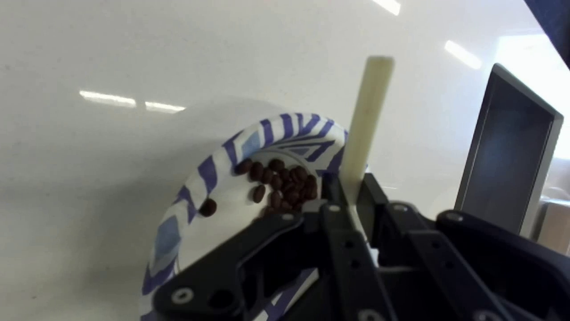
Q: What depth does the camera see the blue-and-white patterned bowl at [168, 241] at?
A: ~12.3 cm
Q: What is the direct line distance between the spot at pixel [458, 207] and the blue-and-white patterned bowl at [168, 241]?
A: ~41.0 cm
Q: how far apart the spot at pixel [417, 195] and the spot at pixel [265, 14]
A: ~25.3 cm
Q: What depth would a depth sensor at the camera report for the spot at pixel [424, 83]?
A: ~29.7 cm
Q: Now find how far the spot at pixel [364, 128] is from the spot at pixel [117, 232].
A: ~11.9 cm
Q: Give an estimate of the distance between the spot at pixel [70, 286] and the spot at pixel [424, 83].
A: ~29.5 cm
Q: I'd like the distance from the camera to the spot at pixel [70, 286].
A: ~13.9 cm
